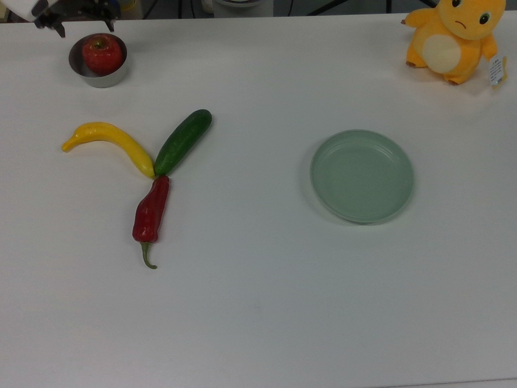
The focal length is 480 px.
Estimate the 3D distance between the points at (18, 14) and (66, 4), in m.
0.082
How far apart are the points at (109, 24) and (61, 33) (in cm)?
9.5
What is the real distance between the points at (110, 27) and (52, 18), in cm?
10.1
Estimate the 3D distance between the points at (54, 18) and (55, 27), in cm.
2.3
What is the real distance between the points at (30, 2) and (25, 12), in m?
0.017
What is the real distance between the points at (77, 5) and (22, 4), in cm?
9.7
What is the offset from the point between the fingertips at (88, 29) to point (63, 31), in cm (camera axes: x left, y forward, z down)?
4.3, -1.1, 0.7
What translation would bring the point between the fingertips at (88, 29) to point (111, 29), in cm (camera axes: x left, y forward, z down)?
-4.7, -0.6, 0.2
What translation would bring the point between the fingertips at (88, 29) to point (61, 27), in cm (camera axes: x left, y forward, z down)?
4.2, -2.2, 0.4
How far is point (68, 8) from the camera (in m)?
0.796
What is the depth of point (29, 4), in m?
0.723
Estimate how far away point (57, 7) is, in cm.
78.9
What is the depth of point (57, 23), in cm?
86.6
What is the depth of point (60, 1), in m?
0.772
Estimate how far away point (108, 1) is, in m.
0.838
